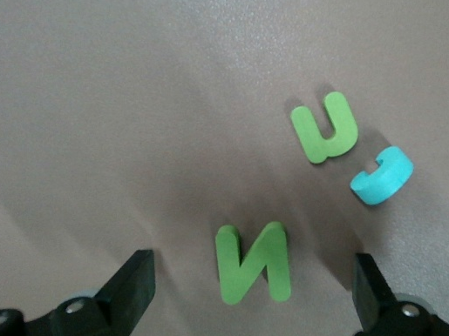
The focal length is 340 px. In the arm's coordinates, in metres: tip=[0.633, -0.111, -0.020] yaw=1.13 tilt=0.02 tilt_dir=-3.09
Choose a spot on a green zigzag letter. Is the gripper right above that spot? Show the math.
Green zigzag letter: pixel (239, 274)
Spot straight below the gripper: (254, 268)
Gap right in the picture ~ -0.005 m
Gap up in the picture ~ 0.008 m
Picture right, in the arm's axes = (cos(yaw), sin(yaw)) = (cos(1.13), sin(1.13)) = (0.427, 0.904)
Picture up, in the arm's axes = (-sin(yaw), cos(yaw)) = (-0.904, 0.427)
Move = gap right * picture right + gap up * picture up = -0.005 * (0.427, 0.904) + 0.008 * (-0.904, 0.427) = (-0.009, -0.001) m
Target = tip + move = (0.633, -0.111) + (-0.009, -0.001) = (0.624, -0.112) m
Length of the move = sqrt((-0.009)**2 + (-0.001)**2) = 0.009 m
Lined up (within 0.02 m)? 0.009 < 0.02, so yes
